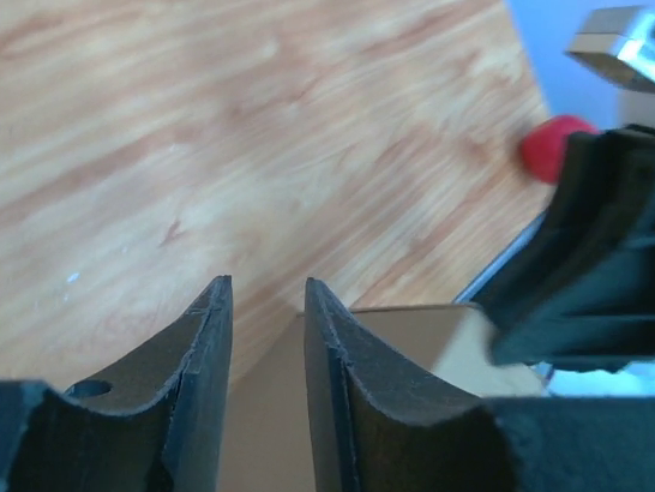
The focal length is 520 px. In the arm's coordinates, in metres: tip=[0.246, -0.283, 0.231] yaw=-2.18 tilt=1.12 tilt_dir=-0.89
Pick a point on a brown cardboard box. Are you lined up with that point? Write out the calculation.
Brown cardboard box: pixel (437, 334)
Spot straight below the gripper: (98, 294)
Gap right in the picture ~ 0.137 m
Gap up in the picture ~ -0.019 m
Picture right, in the arm's axes = (cos(yaw), sin(yaw)) = (cos(-2.18), sin(-2.18)) = (-0.572, -0.820)
Picture up, in the arm's axes = (-sin(yaw), cos(yaw)) = (0.820, -0.572)
Move = gap right * picture right + gap up * picture up = 0.137 * (-0.572, -0.820) + (-0.019) * (0.820, -0.572) = (-0.094, -0.101) m
Target = tip + move = (0.246, -0.283) + (-0.094, -0.101) = (0.152, -0.384) m
Distance to move = sqrt((-0.094)**2 + (-0.101)**2) = 0.138 m
Lined up (within 0.02 m)? 0.138 >= 0.02, so no
